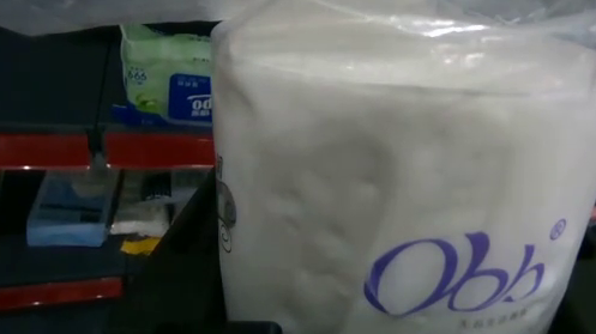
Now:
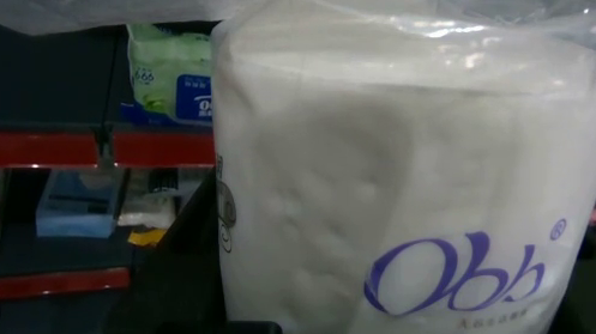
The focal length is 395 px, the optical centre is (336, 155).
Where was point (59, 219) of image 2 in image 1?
[50, 229]
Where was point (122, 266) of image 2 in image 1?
[115, 275]
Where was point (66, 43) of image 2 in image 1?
[59, 47]
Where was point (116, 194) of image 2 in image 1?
[109, 202]
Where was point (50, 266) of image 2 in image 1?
[41, 276]
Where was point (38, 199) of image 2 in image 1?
[30, 208]
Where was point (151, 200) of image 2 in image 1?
[144, 208]
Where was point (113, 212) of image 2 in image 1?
[105, 220]
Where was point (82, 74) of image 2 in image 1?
[75, 77]
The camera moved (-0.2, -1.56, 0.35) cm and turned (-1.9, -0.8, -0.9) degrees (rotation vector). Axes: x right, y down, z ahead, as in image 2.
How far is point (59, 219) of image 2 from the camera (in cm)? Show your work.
Match in image 1: (50, 229)
Lens distortion: small
Without the rotation = (50, 229) rotated by (1.9, 0.8, 0.9) degrees = (59, 210)
Shift in y = 210 − 219 = -9 px, too small to triangulate
Estimated depth ≈ 66.4 cm
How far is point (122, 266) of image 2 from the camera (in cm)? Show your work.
Match in image 1: (115, 275)
Lens distortion: small
Without the rotation = (115, 275) rotated by (1.9, 0.8, 0.9) degrees = (122, 257)
Shift in y = 257 − 266 = -9 px, too small to triangulate
Estimated depth ≈ 69.1 cm
